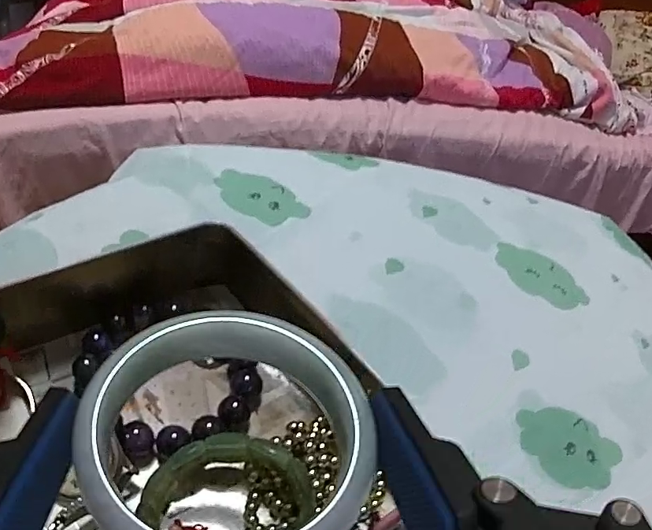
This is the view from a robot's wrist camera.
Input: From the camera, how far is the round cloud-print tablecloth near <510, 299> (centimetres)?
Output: Roughly 27.6 cm.
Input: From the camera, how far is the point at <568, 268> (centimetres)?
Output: Roughly 30.6 cm.
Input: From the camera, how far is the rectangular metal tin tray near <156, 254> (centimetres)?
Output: Roughly 20.4 cm.
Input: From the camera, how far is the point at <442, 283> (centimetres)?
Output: Roughly 27.8 cm.
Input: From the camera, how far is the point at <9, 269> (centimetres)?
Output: Roughly 21.9 cm.
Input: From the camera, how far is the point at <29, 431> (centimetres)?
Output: Roughly 8.3 cm.
